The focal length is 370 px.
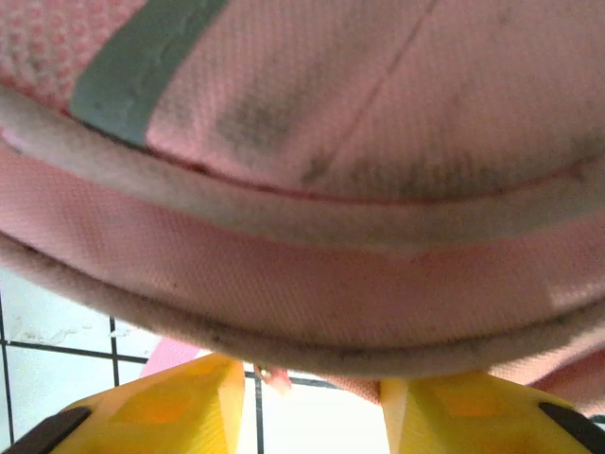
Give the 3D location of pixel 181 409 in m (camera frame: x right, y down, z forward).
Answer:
(-0.022, 0.032, 0.066)

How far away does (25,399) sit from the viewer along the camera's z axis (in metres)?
0.265

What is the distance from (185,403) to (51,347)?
24.3 centimetres

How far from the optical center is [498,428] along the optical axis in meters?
0.058

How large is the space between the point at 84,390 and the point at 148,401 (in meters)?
0.224

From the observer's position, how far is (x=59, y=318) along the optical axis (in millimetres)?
248

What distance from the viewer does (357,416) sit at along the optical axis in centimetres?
19.2

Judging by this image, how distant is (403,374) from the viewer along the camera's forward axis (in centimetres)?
6.7

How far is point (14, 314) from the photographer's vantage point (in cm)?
26.0

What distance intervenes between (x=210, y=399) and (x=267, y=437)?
0.542ft

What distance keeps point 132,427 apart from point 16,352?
0.904 feet

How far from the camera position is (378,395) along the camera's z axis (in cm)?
9.0

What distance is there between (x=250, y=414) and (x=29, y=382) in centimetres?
17.2

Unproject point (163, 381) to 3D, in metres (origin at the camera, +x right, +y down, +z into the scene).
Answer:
(-0.028, 0.030, 0.074)

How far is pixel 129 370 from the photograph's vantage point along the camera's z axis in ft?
0.769

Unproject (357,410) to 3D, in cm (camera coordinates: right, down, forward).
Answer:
(2.9, 9.3, 19.2)

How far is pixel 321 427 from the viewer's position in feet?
0.653
